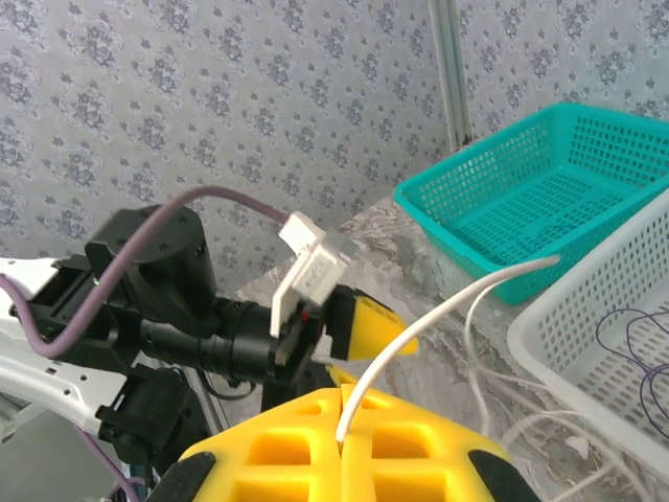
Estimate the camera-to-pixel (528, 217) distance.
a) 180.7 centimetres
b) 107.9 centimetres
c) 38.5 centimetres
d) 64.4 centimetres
d
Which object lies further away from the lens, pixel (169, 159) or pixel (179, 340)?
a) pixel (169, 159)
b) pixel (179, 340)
a
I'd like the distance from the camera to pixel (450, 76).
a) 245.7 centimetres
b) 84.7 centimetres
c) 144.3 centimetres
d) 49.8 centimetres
b
